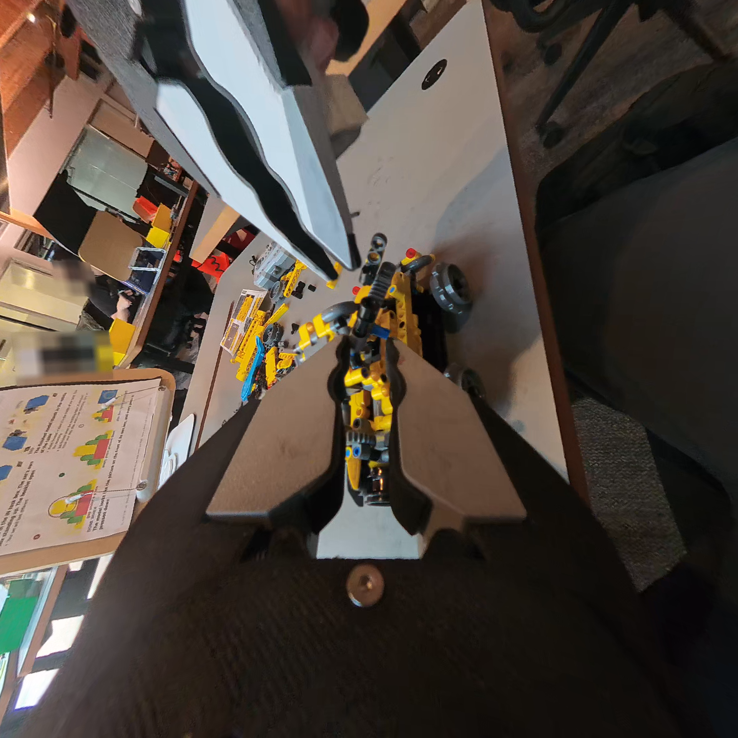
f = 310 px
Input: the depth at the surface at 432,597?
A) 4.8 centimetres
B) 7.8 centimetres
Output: A) 4.8 centimetres
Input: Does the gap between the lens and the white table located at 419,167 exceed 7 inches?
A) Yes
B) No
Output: A) Yes
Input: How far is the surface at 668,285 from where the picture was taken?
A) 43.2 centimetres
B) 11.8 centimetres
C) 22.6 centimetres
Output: C) 22.6 centimetres
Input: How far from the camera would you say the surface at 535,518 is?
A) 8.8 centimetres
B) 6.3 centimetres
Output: B) 6.3 centimetres
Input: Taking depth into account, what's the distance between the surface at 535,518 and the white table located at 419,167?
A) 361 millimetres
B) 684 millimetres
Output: A) 361 millimetres
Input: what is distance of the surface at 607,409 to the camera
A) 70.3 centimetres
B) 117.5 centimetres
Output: A) 70.3 centimetres
